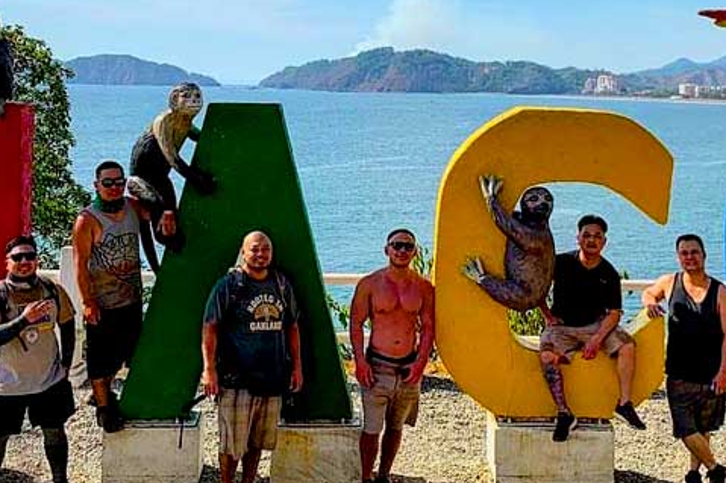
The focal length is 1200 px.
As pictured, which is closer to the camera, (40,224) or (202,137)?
(202,137)

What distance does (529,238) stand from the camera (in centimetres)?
656

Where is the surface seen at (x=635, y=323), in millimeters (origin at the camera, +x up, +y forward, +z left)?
(-468, 6858, -1558)

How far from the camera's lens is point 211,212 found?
663 centimetres

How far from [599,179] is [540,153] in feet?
1.18

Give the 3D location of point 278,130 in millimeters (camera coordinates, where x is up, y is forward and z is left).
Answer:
(609, 6626, 466)

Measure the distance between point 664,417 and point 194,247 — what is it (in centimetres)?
365

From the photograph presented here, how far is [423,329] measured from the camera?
6.50m

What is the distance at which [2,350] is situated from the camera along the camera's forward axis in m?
6.21

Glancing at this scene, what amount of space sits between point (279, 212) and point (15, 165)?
1.47 metres

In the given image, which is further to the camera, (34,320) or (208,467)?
(208,467)

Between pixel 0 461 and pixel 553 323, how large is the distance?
3.06 metres

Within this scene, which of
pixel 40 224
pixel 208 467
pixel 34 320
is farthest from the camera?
pixel 40 224

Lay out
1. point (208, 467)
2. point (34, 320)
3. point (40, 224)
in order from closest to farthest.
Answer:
point (34, 320) → point (208, 467) → point (40, 224)

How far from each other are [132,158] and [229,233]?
682 mm

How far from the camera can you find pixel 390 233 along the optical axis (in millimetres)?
6402

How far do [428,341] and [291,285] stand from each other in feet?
2.63

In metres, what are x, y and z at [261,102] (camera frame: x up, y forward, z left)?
(0.74, 6.43, 0.54)

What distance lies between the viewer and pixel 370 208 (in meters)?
44.5

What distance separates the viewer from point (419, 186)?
48762mm

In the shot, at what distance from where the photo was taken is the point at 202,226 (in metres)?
6.64

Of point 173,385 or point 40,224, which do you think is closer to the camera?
point 173,385

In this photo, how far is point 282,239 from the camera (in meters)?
6.61
